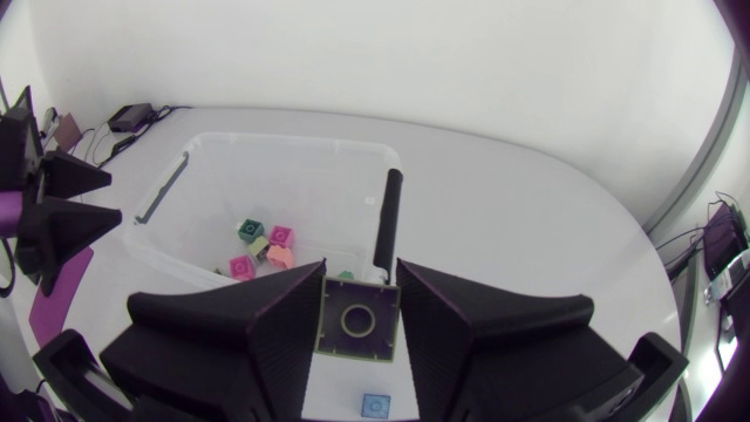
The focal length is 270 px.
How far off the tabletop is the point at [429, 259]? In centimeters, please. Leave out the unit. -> 0
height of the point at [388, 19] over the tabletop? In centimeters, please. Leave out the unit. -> 25
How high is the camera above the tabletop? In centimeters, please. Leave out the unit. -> 36
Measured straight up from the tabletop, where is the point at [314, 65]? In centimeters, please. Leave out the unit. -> 13
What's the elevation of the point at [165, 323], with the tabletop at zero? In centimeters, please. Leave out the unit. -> 31
